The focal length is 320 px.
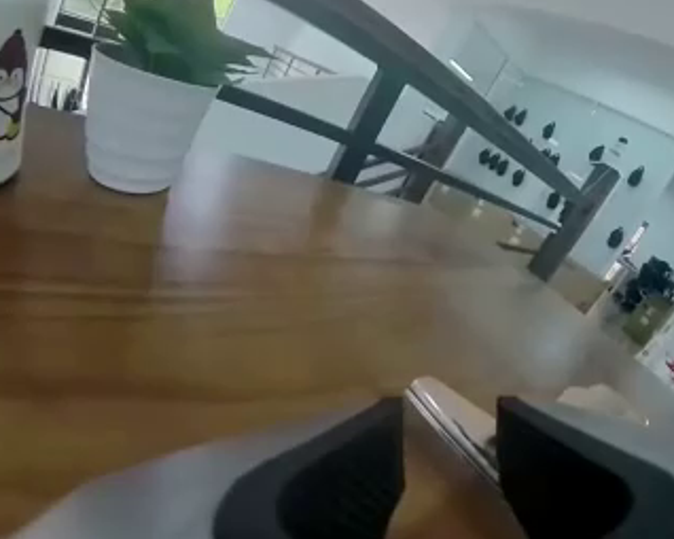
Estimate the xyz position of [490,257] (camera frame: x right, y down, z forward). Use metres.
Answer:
(0.270, -0.018, 0.525)

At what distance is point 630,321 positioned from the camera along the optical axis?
2.909 meters

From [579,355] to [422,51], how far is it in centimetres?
61.9

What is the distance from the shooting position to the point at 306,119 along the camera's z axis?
58.6 cm

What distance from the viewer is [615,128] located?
2.428m

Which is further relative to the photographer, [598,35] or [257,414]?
[598,35]

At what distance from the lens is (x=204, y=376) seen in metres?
0.158

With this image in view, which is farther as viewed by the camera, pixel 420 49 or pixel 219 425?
pixel 420 49

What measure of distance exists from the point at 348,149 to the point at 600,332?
0.604m

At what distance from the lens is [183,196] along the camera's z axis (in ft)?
0.939

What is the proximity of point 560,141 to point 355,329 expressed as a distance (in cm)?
410.2

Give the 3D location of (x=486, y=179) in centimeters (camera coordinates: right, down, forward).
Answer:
(192.2, -120.4, 379.9)

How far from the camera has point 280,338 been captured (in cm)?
19.9

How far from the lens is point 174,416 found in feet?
0.445

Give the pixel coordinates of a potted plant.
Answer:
(157, 85)

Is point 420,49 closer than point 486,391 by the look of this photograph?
No

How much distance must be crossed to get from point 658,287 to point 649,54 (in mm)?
3666

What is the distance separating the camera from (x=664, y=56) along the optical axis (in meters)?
1.023
